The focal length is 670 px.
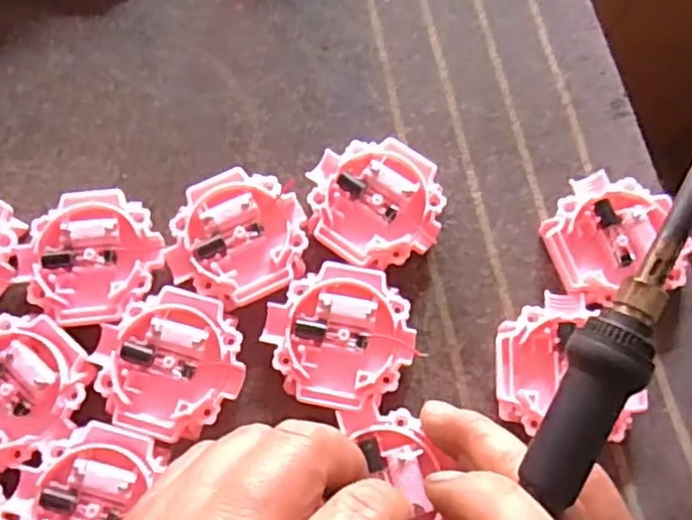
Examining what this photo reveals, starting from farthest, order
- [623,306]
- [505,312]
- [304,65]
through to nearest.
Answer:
[304,65] > [505,312] > [623,306]

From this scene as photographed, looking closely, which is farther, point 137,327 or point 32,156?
point 32,156

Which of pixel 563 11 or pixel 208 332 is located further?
pixel 563 11

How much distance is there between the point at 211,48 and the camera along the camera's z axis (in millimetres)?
302

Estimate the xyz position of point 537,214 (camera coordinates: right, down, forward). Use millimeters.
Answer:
(79, -19, 277)

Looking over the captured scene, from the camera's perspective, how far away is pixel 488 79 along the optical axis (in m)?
0.297

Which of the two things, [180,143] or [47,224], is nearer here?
[47,224]

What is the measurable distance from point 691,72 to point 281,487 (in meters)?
0.817

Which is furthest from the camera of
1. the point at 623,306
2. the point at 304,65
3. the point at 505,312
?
the point at 304,65

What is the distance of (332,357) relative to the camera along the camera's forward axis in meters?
0.254

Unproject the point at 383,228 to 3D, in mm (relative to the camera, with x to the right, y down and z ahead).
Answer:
(15, -13, 267)

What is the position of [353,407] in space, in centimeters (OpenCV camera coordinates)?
(0.2, 5.2, 24.4)

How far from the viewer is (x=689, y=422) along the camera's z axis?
253mm

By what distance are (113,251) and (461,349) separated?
0.140 m

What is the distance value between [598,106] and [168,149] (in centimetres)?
18.9

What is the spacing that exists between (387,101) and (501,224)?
0.074 m

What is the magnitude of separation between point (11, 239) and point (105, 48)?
100mm

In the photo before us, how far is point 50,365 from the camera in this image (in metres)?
0.246

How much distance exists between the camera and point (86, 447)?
0.238 metres

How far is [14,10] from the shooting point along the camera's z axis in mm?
309

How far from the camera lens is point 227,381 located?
0.251 meters

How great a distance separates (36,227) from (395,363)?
0.149 meters

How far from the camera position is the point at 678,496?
24.5 cm
